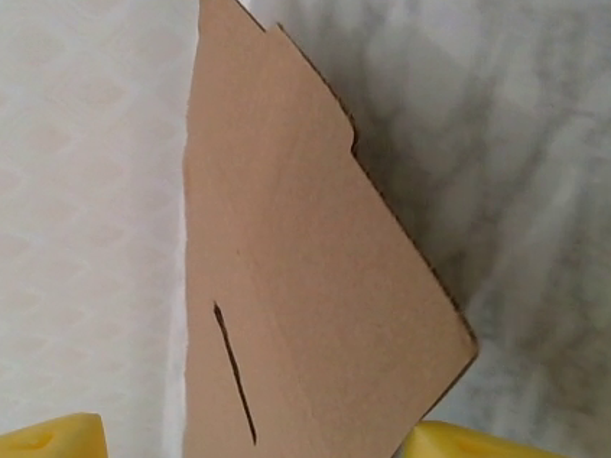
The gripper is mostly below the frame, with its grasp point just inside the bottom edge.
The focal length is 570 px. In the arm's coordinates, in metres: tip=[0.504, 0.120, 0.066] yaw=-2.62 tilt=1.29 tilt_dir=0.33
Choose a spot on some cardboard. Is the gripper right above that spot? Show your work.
Cardboard: at (327, 333)
Where the gripper would land: (508, 399)
Offset right in the picture ≈ -0.026 m
Offset up in the picture ≈ 0.006 m
Picture right, in the arm's axes = (cos(yaw), sin(yaw)) = (cos(-2.62), sin(-2.62)) = (-0.867, -0.498)
Picture up, in the arm's axes = (-sin(yaw), cos(yaw)) = (0.498, -0.867)
Move = offset right × picture right + offset up × picture up = -0.026 × (-0.867, -0.498) + 0.006 × (0.498, -0.867) = (0.026, 0.008) m
New position = tip + move = (0.504, 0.120) + (0.026, 0.008) = (0.530, 0.128) m
Length of the move = √(0.026² + 0.008²) = 0.027 m
Lined up (within 0.02 m)? 0.027 ≥ 0.02, so no
